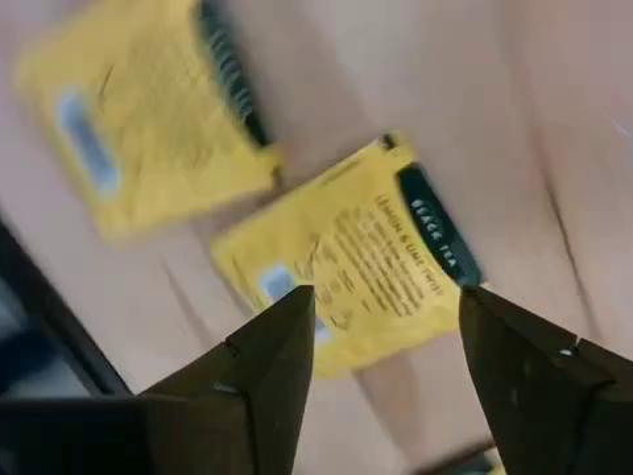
Which is further into the scene, the surface at (624, 275) or the surface at (12, 116)? Answer: The surface at (12, 116).
Which is further into the scene, the surface at (483, 153) or the surface at (111, 284)? Answer: The surface at (111, 284).
Which is further into the scene, the surface at (351, 221) or the surface at (344, 363)? Answer: The surface at (344, 363).
